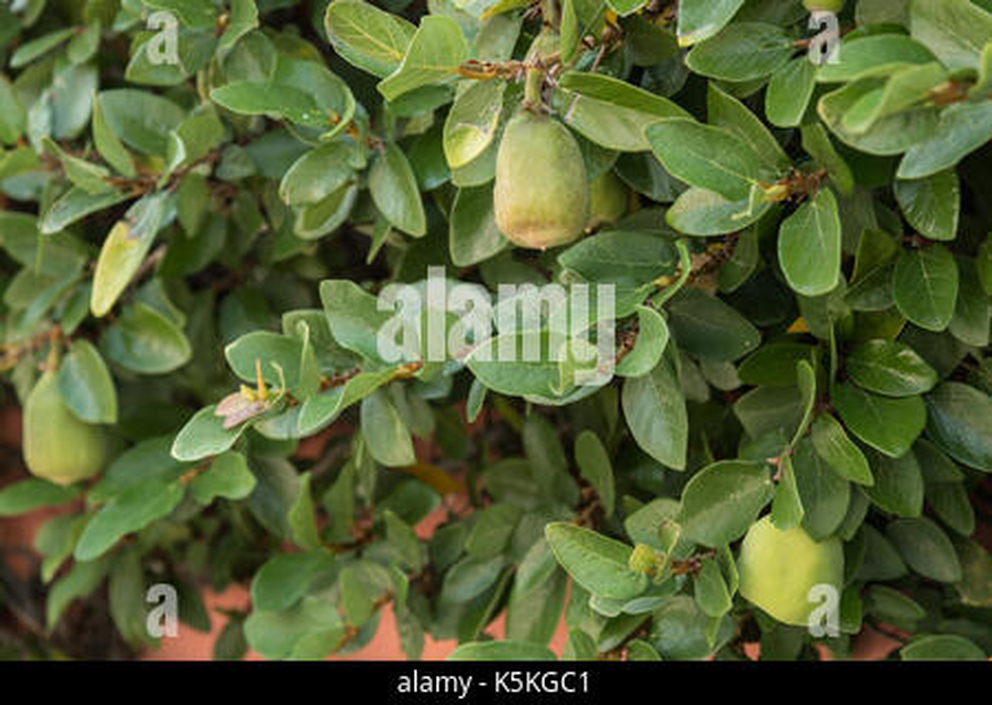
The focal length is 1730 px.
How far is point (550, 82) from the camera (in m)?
0.802
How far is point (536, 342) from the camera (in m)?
0.780
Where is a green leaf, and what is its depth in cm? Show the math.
Position in the image: (611, 111)
Edges: (556, 95), (688, 117)
Apparent size = √((688 − 556)² + (117 − 95)²) = 134 px
True size ≈ 6.3 cm
Depth = focal length × true size / apparent size = 1730 × 6.3 / 134 = 81.3 cm
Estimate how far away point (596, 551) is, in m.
0.836
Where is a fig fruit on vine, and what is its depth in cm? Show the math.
Position in the image: (541, 183)
Edges: (530, 111), (545, 247)
Apparent size = √((545 − 530)² + (247 − 111)²) = 137 px
True size ≈ 6.2 cm
Depth = focal length × true size / apparent size = 1730 × 6.2 / 137 = 78.3 cm
